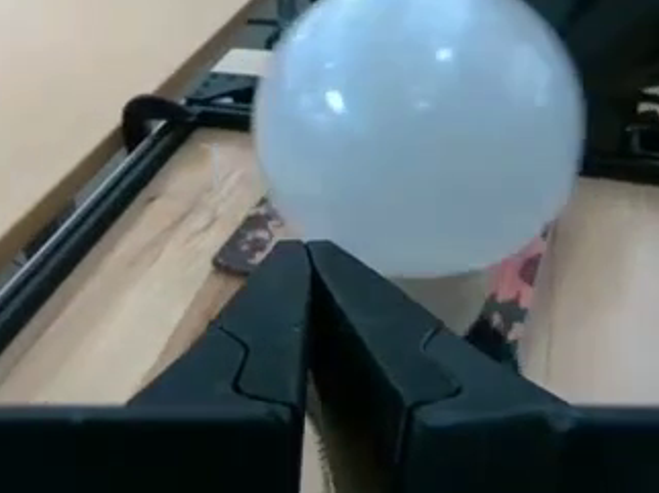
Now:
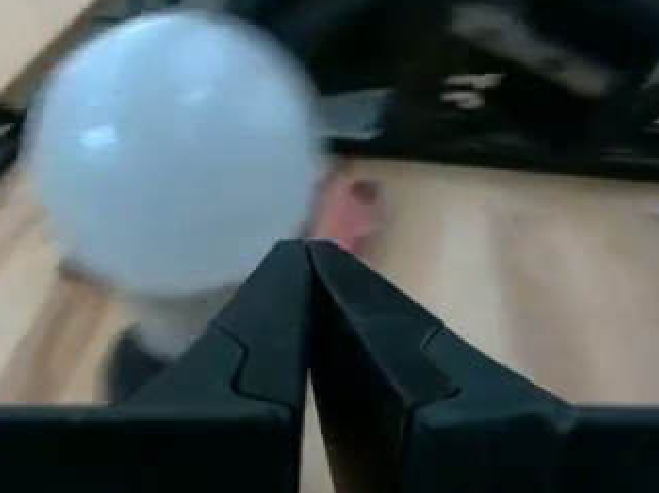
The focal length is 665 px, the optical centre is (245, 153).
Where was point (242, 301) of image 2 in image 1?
on the gripper
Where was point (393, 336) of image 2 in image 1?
on the gripper
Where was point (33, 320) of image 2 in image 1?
[186, 312]
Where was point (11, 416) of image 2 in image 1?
on the gripper
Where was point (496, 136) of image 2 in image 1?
out of view
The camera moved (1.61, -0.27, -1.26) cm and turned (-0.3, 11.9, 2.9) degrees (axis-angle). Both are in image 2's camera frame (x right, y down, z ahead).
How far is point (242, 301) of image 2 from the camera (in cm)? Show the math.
Same point in image 1: it moves with the camera, so can't triangulate
Estimated depth ≈ 8.0 cm
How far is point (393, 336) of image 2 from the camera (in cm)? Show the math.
Same point in image 1: it moves with the camera, so can't triangulate
Estimated depth ≈ 7.1 cm
